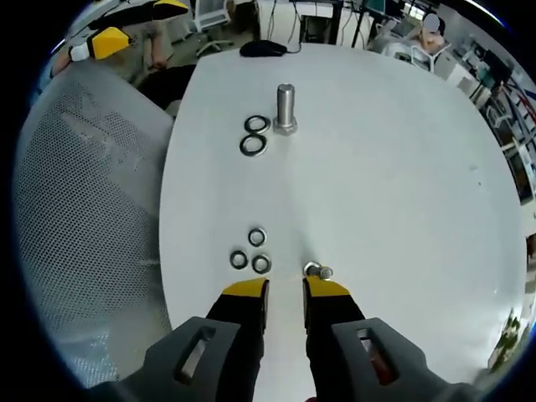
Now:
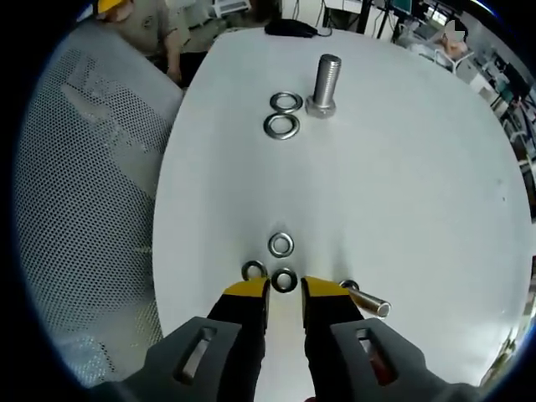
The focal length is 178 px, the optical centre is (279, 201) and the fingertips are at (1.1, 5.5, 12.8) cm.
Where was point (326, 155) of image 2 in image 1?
[290, 166]
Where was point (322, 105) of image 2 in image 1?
[285, 124]
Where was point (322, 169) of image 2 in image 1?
[287, 178]
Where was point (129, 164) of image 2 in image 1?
[129, 184]
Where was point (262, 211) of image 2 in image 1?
[244, 218]
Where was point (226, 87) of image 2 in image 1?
[208, 113]
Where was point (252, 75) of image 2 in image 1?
[229, 100]
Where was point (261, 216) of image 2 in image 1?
[243, 222]
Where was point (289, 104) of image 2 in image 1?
[259, 125]
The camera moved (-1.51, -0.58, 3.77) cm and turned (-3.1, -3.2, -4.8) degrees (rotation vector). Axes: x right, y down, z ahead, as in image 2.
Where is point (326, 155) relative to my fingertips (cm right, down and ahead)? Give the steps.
Match in image 1: (290, 166)
Lens distortion: too large to triangulate
Depth ≈ 15.4 cm
Right of the camera ≈ 4.3 cm
Down from the camera ≈ -4.2 cm
From the fingertips = (right, down, depth) - fingertips = (4.3, -4.2, 15.4) - (1.1, 5.5, 12.8) = (3.2, -9.7, 2.6) cm
Is that point where the fingertips would close? no
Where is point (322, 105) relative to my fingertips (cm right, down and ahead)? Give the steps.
Match in image 1: (285, 124)
Lens distortion: too large to triangulate
Depth ≈ 15.6 cm
Right of the camera ≈ 4.3 cm
Down from the camera ≈ -9.6 cm
From the fingertips = (right, down, depth) - fingertips = (4.3, -9.6, 15.6) - (1.1, 5.5, 12.8) = (3.2, -15.1, 2.8) cm
Is that point where the fingertips would close? no
